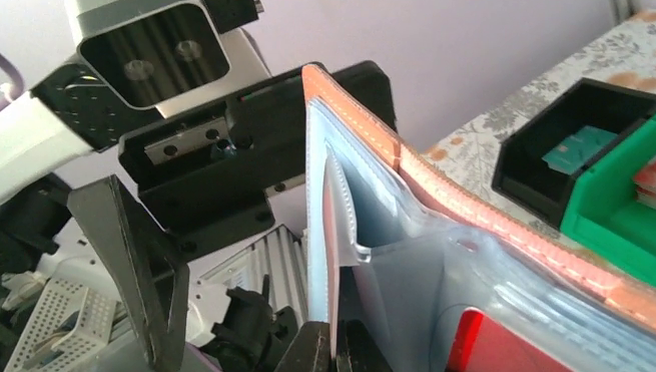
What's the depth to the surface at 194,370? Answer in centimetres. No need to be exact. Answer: 69 centimeters
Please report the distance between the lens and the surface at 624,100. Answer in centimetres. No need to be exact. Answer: 51 centimeters
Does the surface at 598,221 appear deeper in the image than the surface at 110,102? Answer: Yes
